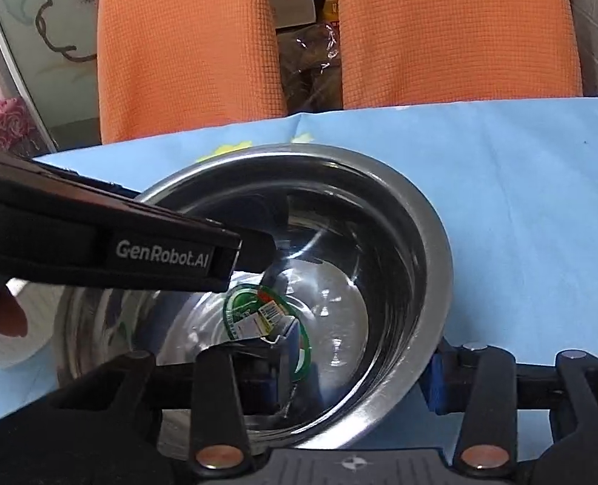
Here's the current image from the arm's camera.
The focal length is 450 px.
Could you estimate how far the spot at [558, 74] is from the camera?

about 59.1 cm

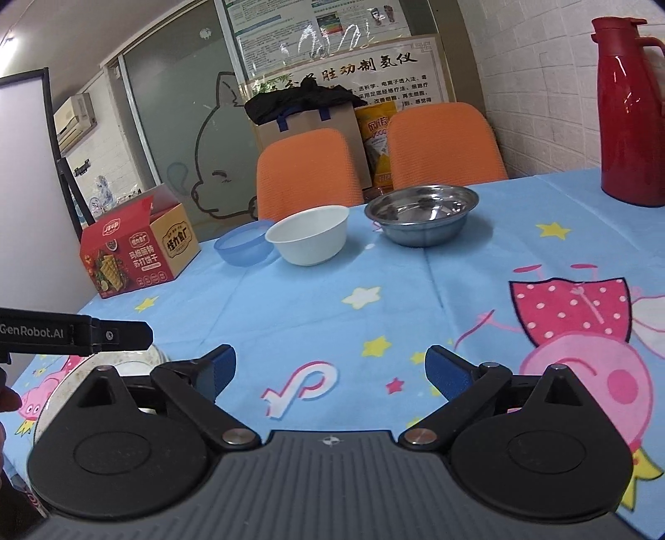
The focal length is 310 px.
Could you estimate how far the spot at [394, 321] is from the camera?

about 26.0 cm

